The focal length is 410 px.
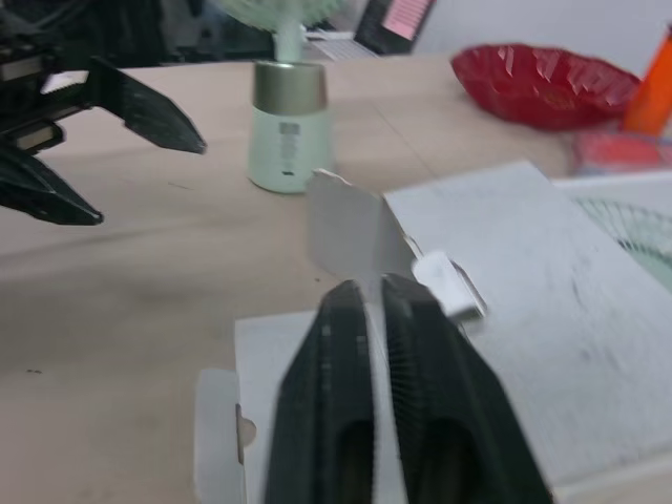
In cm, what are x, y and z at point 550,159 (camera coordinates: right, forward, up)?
(22.7, 43.1, 9.9)

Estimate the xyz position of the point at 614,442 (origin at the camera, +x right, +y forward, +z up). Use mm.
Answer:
(82, 120, -56)

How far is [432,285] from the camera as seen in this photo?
15.9 centimetres

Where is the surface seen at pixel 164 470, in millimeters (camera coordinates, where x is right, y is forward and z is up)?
(-76, 182, -97)

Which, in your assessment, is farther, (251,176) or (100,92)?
(251,176)

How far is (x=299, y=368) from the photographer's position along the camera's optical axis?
0.072 m

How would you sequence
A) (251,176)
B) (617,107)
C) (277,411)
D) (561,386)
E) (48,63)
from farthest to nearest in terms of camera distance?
1. (617,107)
2. (251,176)
3. (48,63)
4. (561,386)
5. (277,411)

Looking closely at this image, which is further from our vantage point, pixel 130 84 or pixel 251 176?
pixel 251 176

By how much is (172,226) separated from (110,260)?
0.168ft

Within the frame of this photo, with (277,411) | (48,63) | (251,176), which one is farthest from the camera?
(251,176)

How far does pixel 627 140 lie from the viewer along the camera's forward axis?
40.4cm

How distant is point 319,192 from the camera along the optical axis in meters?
0.246

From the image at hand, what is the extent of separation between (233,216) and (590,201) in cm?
24.3

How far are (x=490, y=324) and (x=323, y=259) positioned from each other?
14.9 centimetres

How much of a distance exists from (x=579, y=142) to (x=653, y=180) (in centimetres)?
20.2

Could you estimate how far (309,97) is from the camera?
1.038 ft

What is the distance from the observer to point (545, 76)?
1.883ft

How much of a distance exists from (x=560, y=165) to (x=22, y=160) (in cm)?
44.5

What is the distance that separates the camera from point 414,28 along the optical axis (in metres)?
0.934

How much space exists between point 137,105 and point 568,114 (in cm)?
43.6

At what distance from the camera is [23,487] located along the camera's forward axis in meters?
0.174

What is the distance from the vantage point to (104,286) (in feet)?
0.865

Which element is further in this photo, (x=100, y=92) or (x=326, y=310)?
(x=100, y=92)
